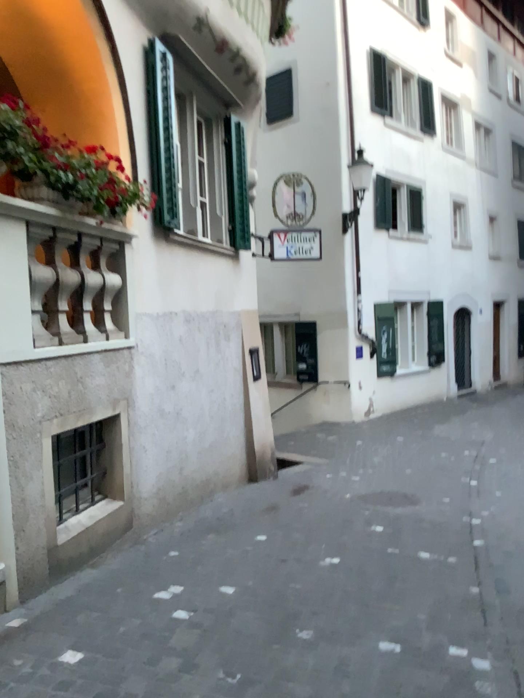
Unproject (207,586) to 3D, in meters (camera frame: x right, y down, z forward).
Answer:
(-0.33, 1.53, 3.60)

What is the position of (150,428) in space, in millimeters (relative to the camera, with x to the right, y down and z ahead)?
(-931, 729, 4844)

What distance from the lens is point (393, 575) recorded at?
3914 millimetres

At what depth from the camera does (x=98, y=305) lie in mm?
4254

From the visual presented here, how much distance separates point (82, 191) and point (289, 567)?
287 centimetres

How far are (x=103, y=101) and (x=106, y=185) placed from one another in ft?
3.66

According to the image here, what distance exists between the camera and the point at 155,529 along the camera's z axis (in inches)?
187

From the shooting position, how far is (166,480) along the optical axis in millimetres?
4977

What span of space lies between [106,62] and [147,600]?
3.84m

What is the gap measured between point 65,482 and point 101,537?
0.52 meters

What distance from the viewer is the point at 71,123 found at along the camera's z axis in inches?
178

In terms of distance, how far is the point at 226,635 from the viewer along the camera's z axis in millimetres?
2947

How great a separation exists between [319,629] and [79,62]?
4.18m

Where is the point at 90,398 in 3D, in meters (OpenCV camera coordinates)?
(-1.20, 0.40, 4.04)

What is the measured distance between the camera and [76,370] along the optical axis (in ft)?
12.7

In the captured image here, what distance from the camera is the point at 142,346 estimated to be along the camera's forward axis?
480 cm

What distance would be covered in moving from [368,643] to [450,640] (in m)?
0.44

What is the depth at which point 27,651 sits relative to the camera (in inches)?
106
